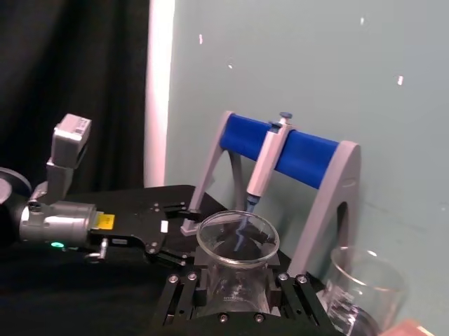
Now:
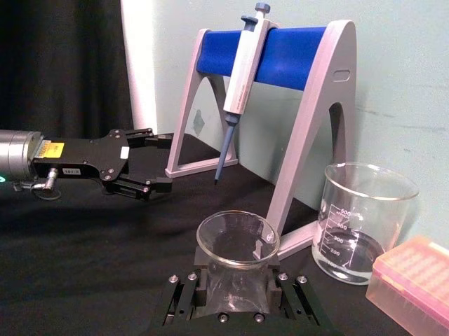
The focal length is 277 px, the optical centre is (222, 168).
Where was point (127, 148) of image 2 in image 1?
[166, 222]
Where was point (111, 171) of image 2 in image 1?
[154, 244]
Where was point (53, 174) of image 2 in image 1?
[105, 244]
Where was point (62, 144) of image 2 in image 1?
[113, 216]
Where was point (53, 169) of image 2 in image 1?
[105, 239]
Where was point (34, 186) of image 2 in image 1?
[89, 254]
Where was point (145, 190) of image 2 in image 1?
[182, 263]
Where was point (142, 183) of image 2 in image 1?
[179, 256]
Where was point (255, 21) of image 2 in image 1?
[280, 126]
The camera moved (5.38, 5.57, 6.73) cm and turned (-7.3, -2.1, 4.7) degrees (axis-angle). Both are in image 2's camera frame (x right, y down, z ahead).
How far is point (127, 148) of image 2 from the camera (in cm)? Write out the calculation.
Same point in image 1: (166, 222)
Lens distortion: small
Without the rotation = (166, 222) rotated by (7.3, 2.1, -4.7) degrees = (180, 190)
Shift in x = 180 - 127 = 53 px
Pixels from centre = 180 - 222 = -42 px
Depth = (focal length * move right - pixels from centre * move ahead) / shift = (277 * 5.38 - (-42) * 6.73) / 53 = (1490.26 - (-282.66)) / 53 = 1772.92 / 53 = 33.5 cm
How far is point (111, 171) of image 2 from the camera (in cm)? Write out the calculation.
Same point in image 1: (154, 244)
Lens distortion: small
Without the rotation = (154, 244) rotated by (7.3, 2.1, -4.7) degrees = (171, 211)
Shift in x = 171 - 111 = 60 px
Pixels from centre = 171 - 222 = -51 px
Depth = (focal length * move right - pixels from centre * move ahead) / shift = (277 * 5.38 - (-51) * 6.73) / 60 = (1490.26 - (-343.23)) / 60 = 1833.49 / 60 = 30.6 cm
